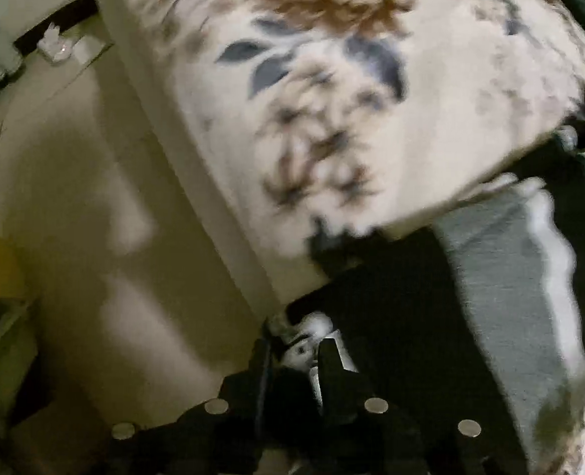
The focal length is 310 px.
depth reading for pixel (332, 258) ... 16.3cm
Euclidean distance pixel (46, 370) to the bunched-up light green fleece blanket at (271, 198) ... no bunched-up light green fleece blanket visible
